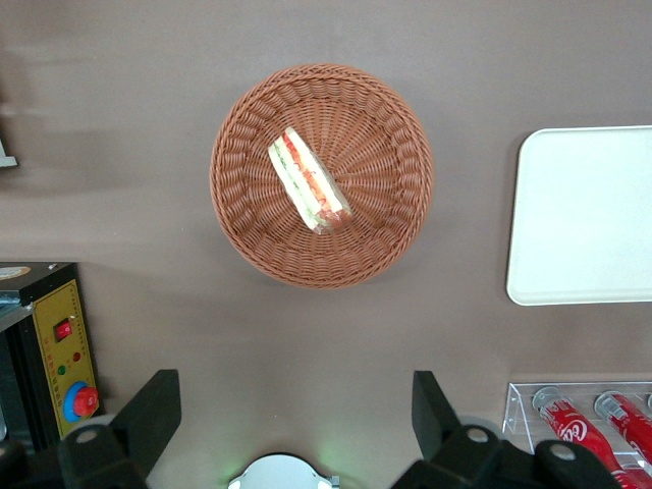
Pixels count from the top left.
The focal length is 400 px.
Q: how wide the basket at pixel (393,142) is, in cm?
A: Roughly 29.2 cm.
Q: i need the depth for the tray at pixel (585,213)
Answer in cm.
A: Roughly 58.2 cm.
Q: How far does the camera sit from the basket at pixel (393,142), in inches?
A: Roughly 21.2 in.
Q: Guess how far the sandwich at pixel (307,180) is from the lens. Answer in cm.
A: Roughly 47.9 cm.
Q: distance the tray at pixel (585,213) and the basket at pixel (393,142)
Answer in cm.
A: Roughly 30.9 cm.
